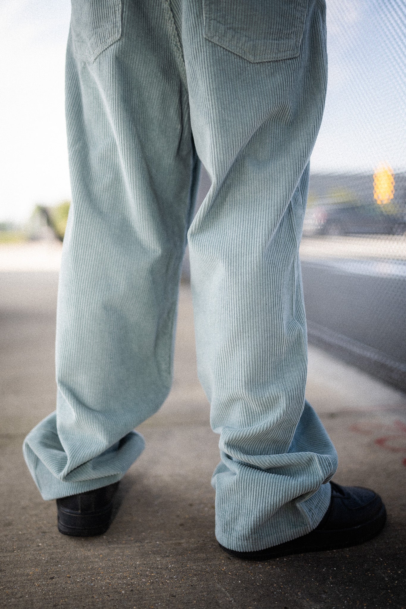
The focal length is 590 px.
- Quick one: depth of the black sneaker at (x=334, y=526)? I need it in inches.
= 35.9
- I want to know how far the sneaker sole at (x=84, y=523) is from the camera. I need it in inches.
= 36.9
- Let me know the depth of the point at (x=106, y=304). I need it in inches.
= 36.3
